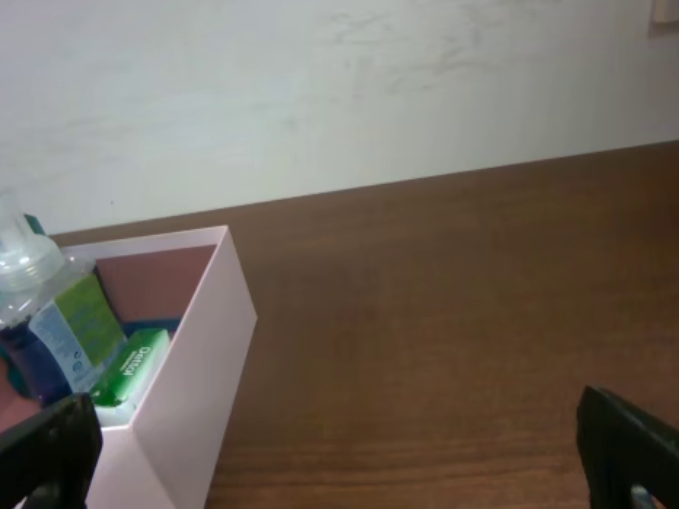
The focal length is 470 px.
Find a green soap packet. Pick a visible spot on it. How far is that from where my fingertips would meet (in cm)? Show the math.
Where the fingertips would meet: at (324, 418), depth ~ 9.5 cm
Green soap packet: at (120, 387), depth ~ 23.3 cm
Forward = object depth - fingertip depth = 23.3 - 9.5 = 13.8 cm
Right of the fingertips ~ -10.1 cm
Down from the fingertips ~ 3.6 cm
Straight-line distance = sqrt(forward**2 + right**2 + down**2) = sqrt(13.8**2 + (-10.1)**2 + 3.6**2) = 17.5 cm
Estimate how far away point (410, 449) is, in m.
0.28
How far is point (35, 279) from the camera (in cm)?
30.3
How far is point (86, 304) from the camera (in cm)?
33.2
